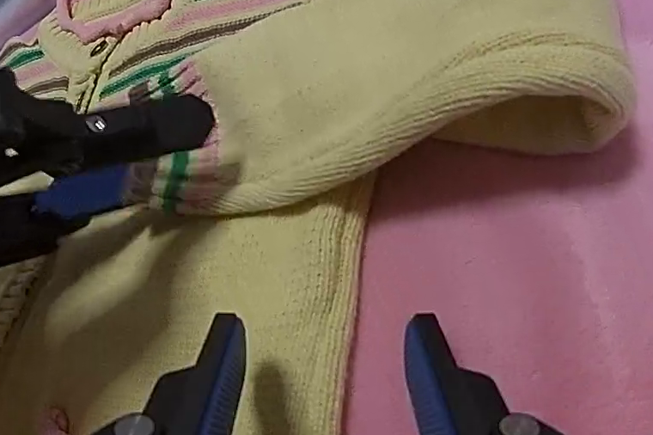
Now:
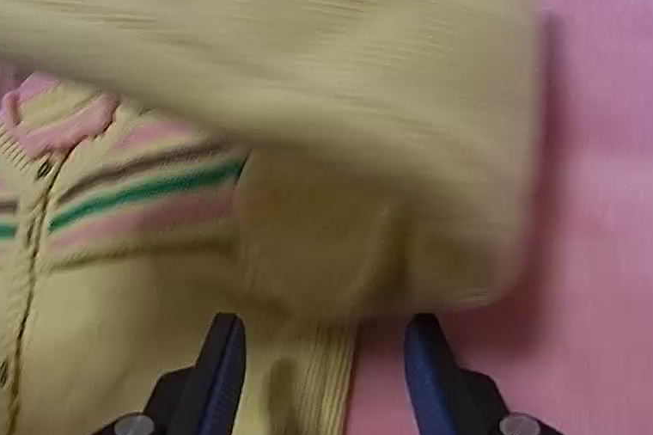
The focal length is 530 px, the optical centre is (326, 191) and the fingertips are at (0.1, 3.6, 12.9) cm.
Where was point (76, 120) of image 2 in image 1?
[132, 10]
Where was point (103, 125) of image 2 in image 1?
[159, 12]
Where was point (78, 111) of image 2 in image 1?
[134, 3]
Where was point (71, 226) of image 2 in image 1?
[123, 90]
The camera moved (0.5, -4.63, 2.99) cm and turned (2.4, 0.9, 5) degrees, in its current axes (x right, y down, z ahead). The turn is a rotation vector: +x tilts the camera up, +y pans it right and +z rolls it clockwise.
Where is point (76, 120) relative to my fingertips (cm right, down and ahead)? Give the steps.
Same point in image 1: (132, 10)
Lens distortion: too large to triangulate
Estimated depth ≈ 24.5 cm
Right of the camera ≈ -12.6 cm
Down from the camera ≈ -3.6 cm
From the fingertips = (right, down, depth) − fingertips = (-12.6, -3.6, 24.5) − (0.1, 3.6, 12.9) = (-12.7, -7.2, 11.6) cm
Between the fingers? no
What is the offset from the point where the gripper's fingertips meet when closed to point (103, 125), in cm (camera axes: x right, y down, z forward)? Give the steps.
Same point in image 1: (159, 12)
Lens distortion: too large to triangulate
Estimated depth ≈ 23.2 cm
Right of the camera ≈ -10.4 cm
Down from the camera ≈ -3.1 cm
From the fingertips = (right, down, depth) − fingertips = (-10.4, -3.1, 23.2) − (0.1, 3.6, 12.9) = (-10.5, -6.7, 10.3) cm
Between the fingers? no
